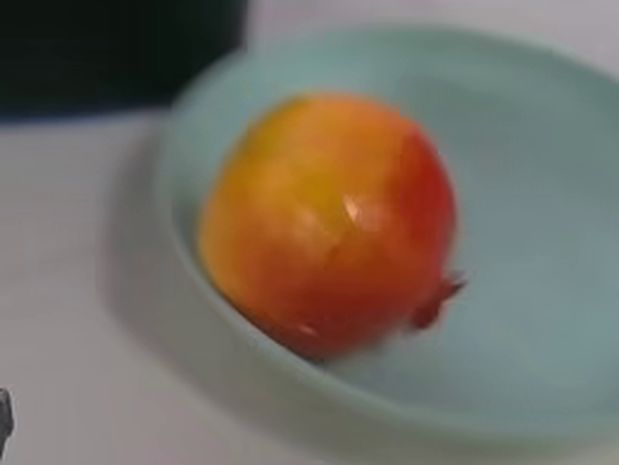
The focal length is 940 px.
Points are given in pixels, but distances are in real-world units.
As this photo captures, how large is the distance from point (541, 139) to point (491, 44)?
0.147ft

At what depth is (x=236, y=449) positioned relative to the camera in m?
0.249

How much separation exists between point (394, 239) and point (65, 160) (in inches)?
5.55

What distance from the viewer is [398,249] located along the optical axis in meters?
0.254

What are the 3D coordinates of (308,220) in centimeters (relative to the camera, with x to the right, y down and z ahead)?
(-0.1, -0.3, 25.1)

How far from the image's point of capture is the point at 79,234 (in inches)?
12.18

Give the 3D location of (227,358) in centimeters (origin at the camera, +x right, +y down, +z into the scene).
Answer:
(-2.4, 3.7, 27.4)

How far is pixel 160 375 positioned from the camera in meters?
0.266

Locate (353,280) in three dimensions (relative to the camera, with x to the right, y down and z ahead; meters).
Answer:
(0.011, 0.013, 0.251)

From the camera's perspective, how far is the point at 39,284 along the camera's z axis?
289 mm

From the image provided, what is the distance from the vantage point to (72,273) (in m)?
0.295

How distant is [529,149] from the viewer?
0.358 metres

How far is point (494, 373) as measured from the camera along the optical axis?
27.4 centimetres

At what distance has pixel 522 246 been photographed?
0.318 metres
